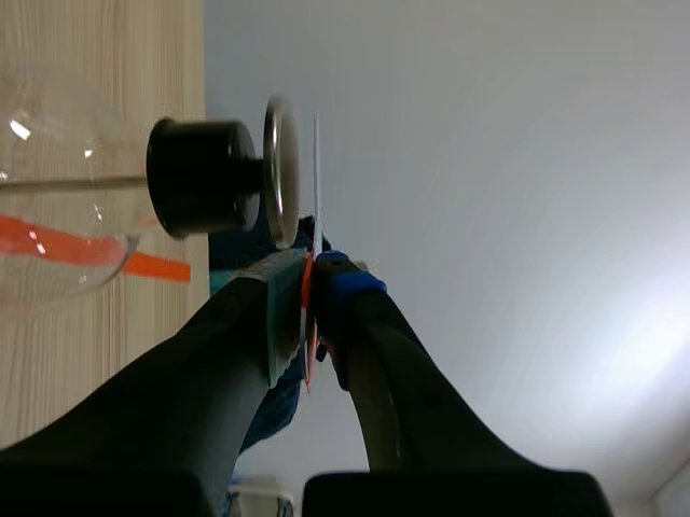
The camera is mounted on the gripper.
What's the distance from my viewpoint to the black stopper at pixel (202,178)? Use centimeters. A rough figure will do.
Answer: Around 12cm
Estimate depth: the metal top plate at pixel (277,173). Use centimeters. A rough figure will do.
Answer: Around 12cm
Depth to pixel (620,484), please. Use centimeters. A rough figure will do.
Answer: Around 203cm
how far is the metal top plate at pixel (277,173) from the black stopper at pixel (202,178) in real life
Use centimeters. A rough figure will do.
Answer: Around 2cm
